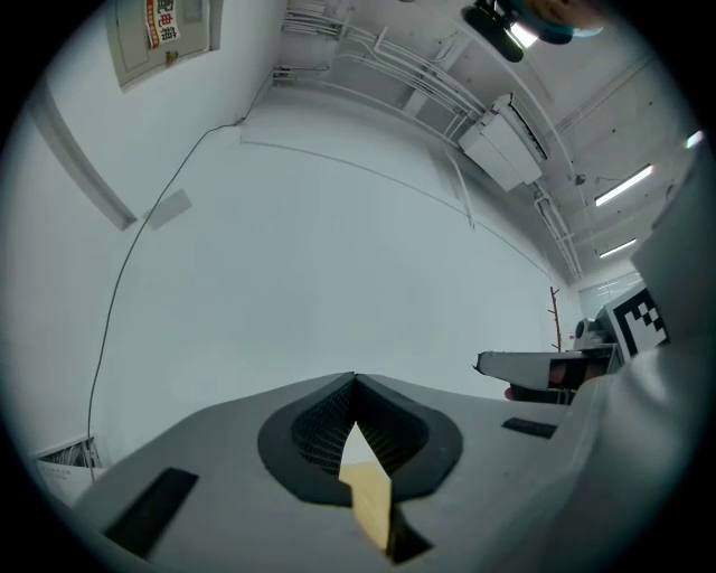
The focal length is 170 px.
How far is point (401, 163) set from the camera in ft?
3.159

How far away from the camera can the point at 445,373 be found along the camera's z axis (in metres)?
0.652

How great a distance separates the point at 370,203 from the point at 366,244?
243mm

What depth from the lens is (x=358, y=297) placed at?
61.8cm

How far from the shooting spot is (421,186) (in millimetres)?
960

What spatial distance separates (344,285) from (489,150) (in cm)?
184.2

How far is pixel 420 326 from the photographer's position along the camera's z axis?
0.672 m

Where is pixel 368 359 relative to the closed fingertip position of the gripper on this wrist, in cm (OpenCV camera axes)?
(3.1, 20.4, 45.6)

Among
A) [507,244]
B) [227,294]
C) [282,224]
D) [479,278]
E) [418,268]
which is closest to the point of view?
[227,294]

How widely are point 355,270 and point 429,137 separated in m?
1.644

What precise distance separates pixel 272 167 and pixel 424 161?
1.101m

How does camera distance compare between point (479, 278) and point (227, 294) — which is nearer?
point (227, 294)

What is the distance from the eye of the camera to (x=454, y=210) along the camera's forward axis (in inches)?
40.27

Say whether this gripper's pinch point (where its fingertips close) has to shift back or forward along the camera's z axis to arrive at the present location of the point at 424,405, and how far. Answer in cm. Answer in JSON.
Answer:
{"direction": "back", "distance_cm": 5.0}

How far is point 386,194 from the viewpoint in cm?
82.4

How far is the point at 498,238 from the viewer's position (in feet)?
3.903

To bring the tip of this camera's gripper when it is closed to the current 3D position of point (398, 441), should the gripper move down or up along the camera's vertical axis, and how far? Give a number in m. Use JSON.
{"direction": "down", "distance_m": 0.020}

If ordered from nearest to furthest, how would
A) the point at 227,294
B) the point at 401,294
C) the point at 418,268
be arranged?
1. the point at 227,294
2. the point at 401,294
3. the point at 418,268

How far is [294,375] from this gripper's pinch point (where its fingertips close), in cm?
47.1

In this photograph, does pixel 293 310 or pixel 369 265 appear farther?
pixel 369 265

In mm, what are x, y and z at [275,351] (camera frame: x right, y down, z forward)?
(-252, 202, 475)

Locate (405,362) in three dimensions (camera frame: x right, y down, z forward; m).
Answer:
(0.185, 0.291, 0.607)

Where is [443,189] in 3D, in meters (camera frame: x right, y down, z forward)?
(0.627, -0.707, 1.055)

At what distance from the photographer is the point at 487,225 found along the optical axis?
1.155m

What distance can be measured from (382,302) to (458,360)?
1.575ft

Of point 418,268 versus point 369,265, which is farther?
point 418,268

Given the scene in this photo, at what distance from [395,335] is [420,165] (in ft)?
3.954
